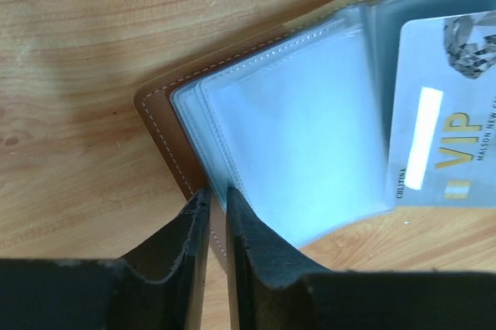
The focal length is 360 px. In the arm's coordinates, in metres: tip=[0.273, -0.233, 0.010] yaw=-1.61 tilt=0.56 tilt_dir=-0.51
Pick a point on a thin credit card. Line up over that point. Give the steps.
Thin credit card: at (482, 64)
Going straight down, the gripper lands at: (215, 194)
Error right in the image: about 0.080 m
Error up in the image: about 0.057 m
Image right, in the arm's axes = (cos(yaw), sin(yaw)) = (cos(-1.61), sin(-1.61)) = (-0.039, -0.999)
Image up, in the arm's axes = (-sin(yaw), cos(yaw)) = (0.999, -0.039)
Move = error right * image right + error up * image up = 0.080 * (-0.039, -0.999) + 0.057 * (0.999, -0.039) = (0.054, -0.082) m
Goal = tip + move = (0.273, -0.233) + (0.054, -0.082) = (0.327, -0.315) m
Distance to move = sqrt(0.054^2 + (-0.082)^2) = 0.098 m
Lined up already (within 0.02 m)? 0.098 >= 0.02, so no
